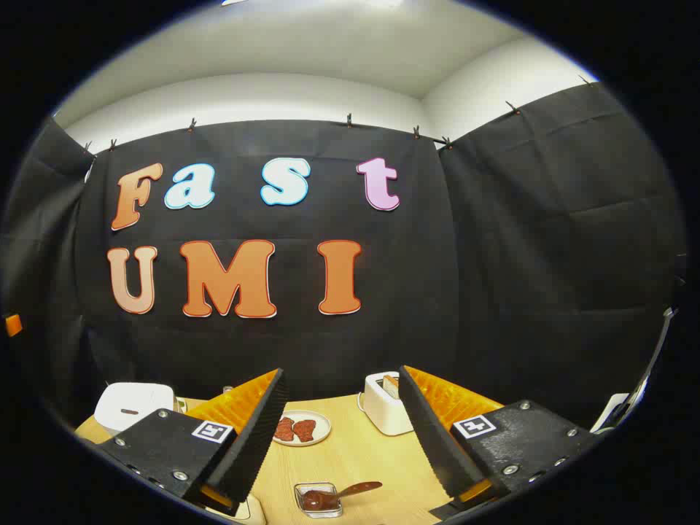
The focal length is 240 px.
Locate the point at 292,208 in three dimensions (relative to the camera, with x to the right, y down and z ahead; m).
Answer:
(-0.214, -0.230, 0.831)

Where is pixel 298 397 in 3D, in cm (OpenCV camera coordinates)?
(-20.0, 61.3, 77.8)

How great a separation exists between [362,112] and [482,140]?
101.2cm

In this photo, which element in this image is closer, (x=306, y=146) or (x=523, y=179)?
(x=523, y=179)

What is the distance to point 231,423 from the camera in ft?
0.23

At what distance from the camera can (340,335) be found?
84.7 centimetres

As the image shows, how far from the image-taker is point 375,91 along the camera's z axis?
148.4 cm

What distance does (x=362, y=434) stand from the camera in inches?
18.98

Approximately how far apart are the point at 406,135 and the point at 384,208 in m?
0.53

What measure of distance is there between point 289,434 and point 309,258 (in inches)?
26.46

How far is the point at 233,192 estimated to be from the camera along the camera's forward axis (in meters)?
0.77

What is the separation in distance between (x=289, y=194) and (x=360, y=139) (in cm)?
46.9

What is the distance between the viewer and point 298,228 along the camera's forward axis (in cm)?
83.3

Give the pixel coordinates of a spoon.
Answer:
[331,500]

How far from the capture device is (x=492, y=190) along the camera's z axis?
2.677 ft

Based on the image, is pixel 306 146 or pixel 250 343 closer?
pixel 250 343

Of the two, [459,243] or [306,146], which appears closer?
[306,146]

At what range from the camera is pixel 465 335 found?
888 millimetres
